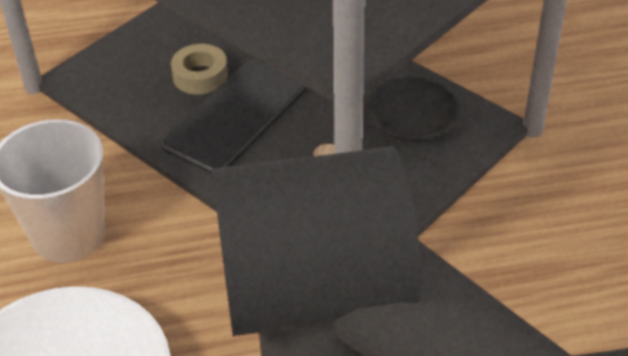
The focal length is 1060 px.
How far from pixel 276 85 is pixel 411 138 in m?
0.15

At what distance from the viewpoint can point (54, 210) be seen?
848mm

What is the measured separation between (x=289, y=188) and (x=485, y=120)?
0.58 meters

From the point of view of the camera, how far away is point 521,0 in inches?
45.49

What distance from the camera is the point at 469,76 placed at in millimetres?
1070

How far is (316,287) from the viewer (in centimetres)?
45.2

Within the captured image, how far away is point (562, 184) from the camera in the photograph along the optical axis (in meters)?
0.96

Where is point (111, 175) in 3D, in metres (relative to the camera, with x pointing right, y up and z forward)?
(-0.188, 0.003, 0.983)

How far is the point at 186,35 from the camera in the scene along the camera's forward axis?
43.77 inches

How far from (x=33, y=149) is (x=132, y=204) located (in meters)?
0.10

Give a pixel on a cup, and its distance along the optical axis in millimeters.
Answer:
[51, 171], 922 millimeters

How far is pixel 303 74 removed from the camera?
0.73 meters

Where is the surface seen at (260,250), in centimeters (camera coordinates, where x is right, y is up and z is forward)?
(-2.3, -3.1, 44.5)

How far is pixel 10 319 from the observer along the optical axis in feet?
2.74
